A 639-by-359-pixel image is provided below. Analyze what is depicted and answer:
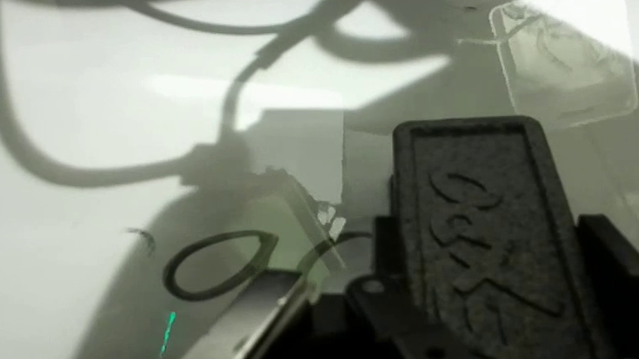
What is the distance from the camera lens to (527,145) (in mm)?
183

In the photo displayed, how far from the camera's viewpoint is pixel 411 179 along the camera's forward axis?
176 millimetres

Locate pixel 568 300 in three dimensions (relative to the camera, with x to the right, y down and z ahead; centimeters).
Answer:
(6.1, 3.0, 14.3)

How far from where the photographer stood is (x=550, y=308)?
14.1cm

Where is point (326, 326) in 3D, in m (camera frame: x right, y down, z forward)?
(0.002, 0.029, 0.118)

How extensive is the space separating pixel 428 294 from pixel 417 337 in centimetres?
5.5

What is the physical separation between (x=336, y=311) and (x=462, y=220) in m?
0.057

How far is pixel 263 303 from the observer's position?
0.116 meters

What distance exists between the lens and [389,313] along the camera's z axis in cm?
11.1

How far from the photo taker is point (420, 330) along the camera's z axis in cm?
9.9

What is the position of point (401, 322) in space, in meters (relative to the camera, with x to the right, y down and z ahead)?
(0.014, 0.025, 0.105)

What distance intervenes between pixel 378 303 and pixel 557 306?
5.3 centimetres

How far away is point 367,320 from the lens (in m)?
0.110

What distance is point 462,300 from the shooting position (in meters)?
0.148

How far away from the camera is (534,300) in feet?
0.471
